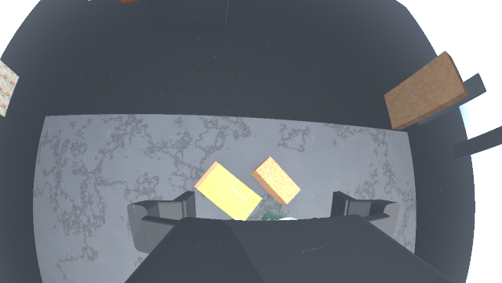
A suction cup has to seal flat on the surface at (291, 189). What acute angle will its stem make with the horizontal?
approx. 90°
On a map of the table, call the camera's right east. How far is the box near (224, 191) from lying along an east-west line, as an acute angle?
approx. 38°
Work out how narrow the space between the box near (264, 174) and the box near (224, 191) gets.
approx. 0.020 m
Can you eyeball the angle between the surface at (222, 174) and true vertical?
approx. 90°
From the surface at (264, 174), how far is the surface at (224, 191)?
approx. 0.092 m
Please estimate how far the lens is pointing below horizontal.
approx. 71°
